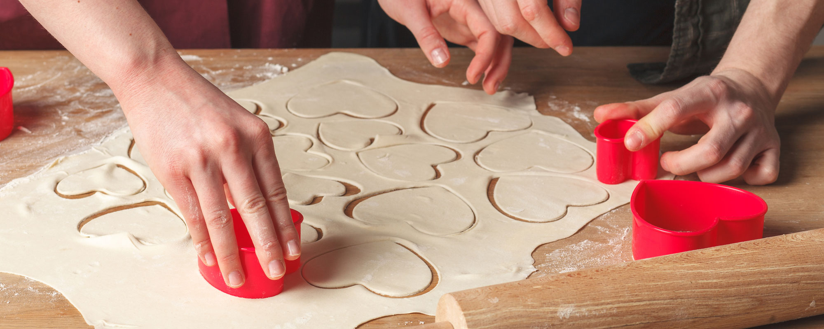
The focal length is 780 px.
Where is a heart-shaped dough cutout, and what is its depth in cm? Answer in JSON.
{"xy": [370, 269], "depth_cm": 46.2}
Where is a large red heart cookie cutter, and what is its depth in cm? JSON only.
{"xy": [692, 216], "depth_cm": 48.6}
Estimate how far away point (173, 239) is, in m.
0.488
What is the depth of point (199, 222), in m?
0.417
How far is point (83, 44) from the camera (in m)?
0.443
